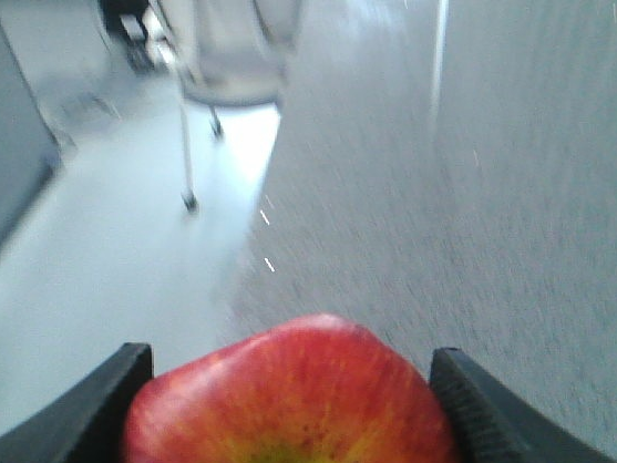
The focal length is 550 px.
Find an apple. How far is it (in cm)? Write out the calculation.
Position in the image: (301, 427)
Endpoints: (125, 423), (448, 423)
Apparent size = 448 - 125 = 323 px
Actual size: about 5.7 cm
Depth = focal length * actual size / apparent size = 550 * 5.7 / 323 = 9.7 cm
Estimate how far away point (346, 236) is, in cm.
67.5
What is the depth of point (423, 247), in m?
0.65
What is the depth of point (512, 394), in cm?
9.6
